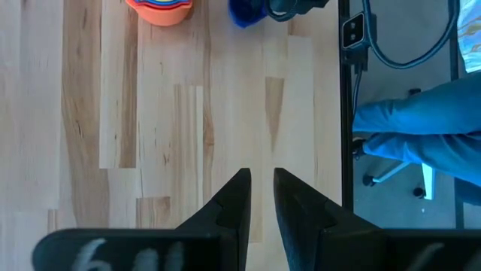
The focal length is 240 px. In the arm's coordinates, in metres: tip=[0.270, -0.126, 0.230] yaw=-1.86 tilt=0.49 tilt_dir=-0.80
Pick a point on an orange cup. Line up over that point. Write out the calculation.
Orange cup: pixel (162, 17)
Going straight down, the gripper lands at: (207, 164)
Offset right in the picture ≈ -0.061 m
Offset up in the picture ≈ 0.184 m
Picture right, in the arm's axes = (cos(yaw), sin(yaw)) = (cos(-1.86), sin(-1.86)) = (-0.285, -0.958)
Picture up, in the arm's axes = (-sin(yaw), cos(yaw)) = (0.958, -0.285)
Move = offset right × picture right + offset up × picture up = -0.061 × (-0.285, -0.958) + 0.184 × (0.958, -0.285) = (0.194, 0.006) m
New position = tip + move = (0.270, -0.126) + (0.194, 0.006) = (0.464, -0.120) m
Distance to move = √(0.194² + 0.006²) = 0.194 m
Lined up already (within 0.02 m)? 0.194 ≥ 0.02, so no
